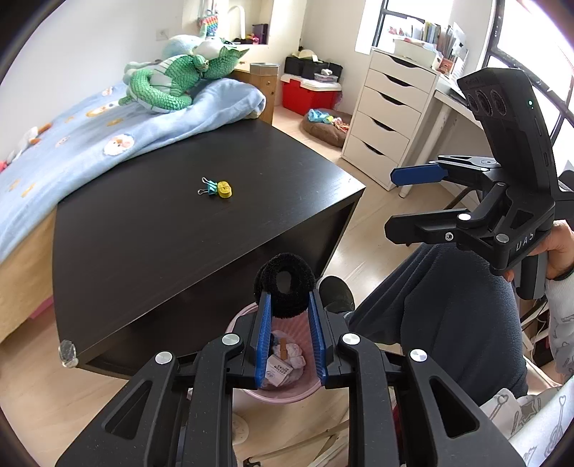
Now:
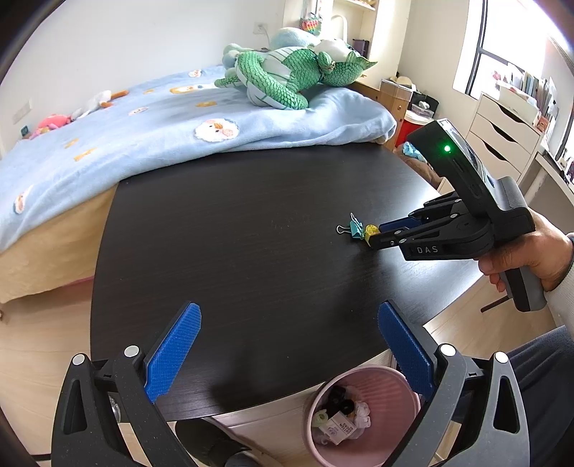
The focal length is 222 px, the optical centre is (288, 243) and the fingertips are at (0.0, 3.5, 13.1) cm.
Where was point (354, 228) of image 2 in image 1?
[209, 187]
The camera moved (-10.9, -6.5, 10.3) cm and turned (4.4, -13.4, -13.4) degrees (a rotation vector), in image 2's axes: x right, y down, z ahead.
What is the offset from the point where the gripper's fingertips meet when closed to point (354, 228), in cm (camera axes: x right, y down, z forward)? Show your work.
Match in image 1: (209, 187)
Lens distortion: too large to triangulate
Depth by eye ≈ 26.5 cm
Right of the camera ≈ 8.1 cm
Down from the camera ≈ -1.9 cm
From the fingertips = (right, down, depth) − fingertips = (8.1, -1.9, 26.5) − (0.0, 3.5, 13.1) = (8.1, -5.4, 13.4) cm
Would the fingertips close on that exact spot? no
